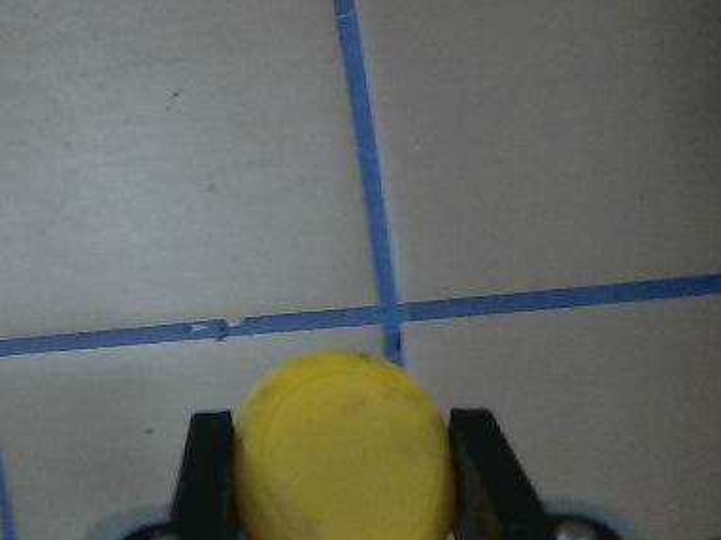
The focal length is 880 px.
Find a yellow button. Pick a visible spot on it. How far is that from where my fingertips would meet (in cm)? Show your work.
Where the fingertips would meet: at (340, 465), depth ≈ 16.0 cm
Yellow button: at (344, 489), depth ≈ 13.5 cm
Forward = object depth - fingertip depth = 13.5 - 16.0 = -2.5 cm
Right of the fingertips ≈ -0.1 cm
Down from the fingertips ≈ -0.5 cm
Straight-line distance = sqrt(forward^2 + right^2 + down^2) = sqrt((-2.5)^2 + (-0.1)^2 + (-0.5)^2) = 2.6 cm
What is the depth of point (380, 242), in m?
0.449
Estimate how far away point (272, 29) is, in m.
0.436
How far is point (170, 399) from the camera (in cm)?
49.3
